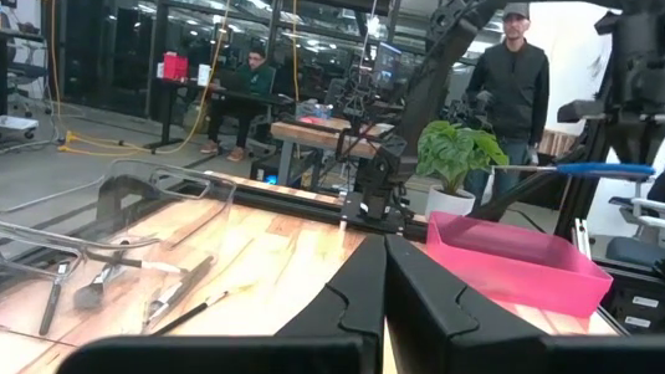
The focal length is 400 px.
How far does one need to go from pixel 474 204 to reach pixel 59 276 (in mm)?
750

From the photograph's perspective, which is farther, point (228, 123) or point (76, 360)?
point (228, 123)

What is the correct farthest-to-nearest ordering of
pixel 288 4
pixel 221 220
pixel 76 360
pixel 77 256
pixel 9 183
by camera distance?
pixel 288 4, pixel 9 183, pixel 221 220, pixel 77 256, pixel 76 360

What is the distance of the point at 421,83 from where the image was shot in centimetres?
69.1

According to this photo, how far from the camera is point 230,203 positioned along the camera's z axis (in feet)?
1.854

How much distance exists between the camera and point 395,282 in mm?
85

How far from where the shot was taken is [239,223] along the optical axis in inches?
29.58

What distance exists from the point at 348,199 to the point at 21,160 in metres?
3.811

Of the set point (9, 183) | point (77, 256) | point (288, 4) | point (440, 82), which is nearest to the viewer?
point (77, 256)

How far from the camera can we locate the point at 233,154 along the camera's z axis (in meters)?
4.391

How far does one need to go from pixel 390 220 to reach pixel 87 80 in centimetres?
506.0

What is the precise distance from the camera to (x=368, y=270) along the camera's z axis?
0.082 m

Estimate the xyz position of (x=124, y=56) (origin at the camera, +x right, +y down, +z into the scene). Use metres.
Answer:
(-2.360, -1.488, 4.660)

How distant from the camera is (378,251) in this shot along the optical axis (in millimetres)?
93

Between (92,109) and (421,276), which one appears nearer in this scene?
(421,276)

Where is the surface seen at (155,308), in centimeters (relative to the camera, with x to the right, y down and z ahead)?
(-18.8, 13.0, 43.8)

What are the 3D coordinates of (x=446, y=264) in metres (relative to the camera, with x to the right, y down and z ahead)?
(0.175, 0.118, 0.609)

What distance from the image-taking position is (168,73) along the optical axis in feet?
14.249

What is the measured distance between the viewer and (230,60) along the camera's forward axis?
14.848ft

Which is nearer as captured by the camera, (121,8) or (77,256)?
(77,256)

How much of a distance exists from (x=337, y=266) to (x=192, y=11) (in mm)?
4665

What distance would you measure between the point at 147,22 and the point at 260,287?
16.132 feet

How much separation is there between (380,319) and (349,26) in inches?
183.83
